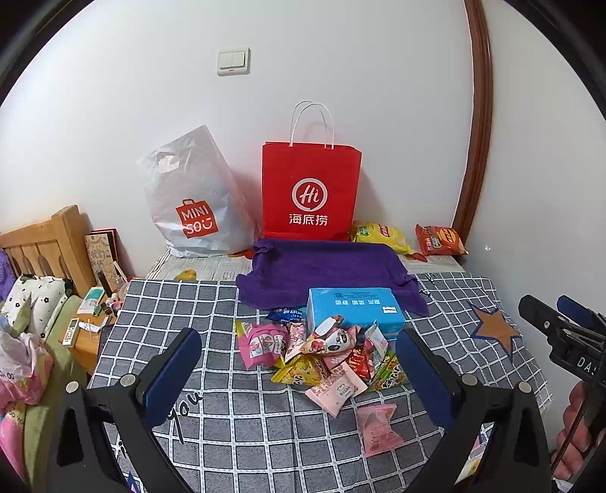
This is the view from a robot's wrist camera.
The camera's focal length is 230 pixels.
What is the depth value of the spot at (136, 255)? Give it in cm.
Roughly 71.3 cm.
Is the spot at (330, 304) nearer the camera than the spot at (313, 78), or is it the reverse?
The spot at (330, 304).
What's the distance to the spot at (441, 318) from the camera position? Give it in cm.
Roughly 41.5 cm.
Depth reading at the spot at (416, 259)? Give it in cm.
Roughly 62.3 cm.
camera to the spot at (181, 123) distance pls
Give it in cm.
Roughly 50.6 cm.
